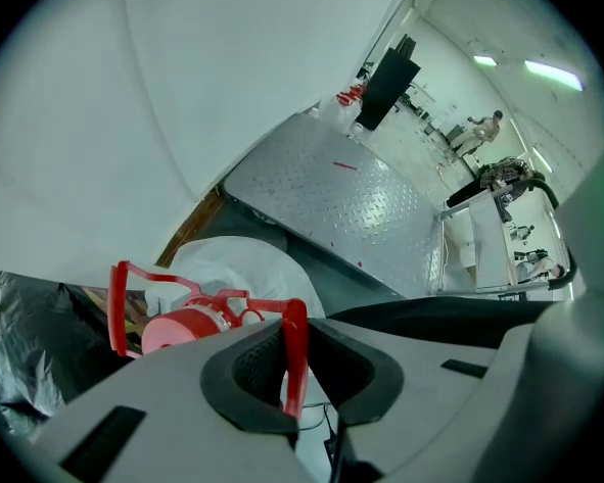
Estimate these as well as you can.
### I want to know how far the spot at pixel (388, 158) is from the camera. (Unit: inches)
68.0 inches

### please estimate depth for the low diamond-plate platform at (349, 205)
(Unit: inches)
23.7 inches

### Distance of the spot at pixel (258, 178) from the lens in inches?
20.6 inches

### Could you figure out which of the spot at pixel (196, 177) and the spot at pixel (261, 126) is farther away?
the spot at pixel (261, 126)

### The spot at pixel (275, 195) is how far from the camera in inches?
20.6 inches

### Looking at this photo, would you say the spot at pixel (420, 207) is nearer to the camera than the spot at pixel (335, 166)?
no

### Length of the straight line joining the spot at pixel (388, 158) and the low diamond-plate platform at (349, 205) in inches?
68.3 inches

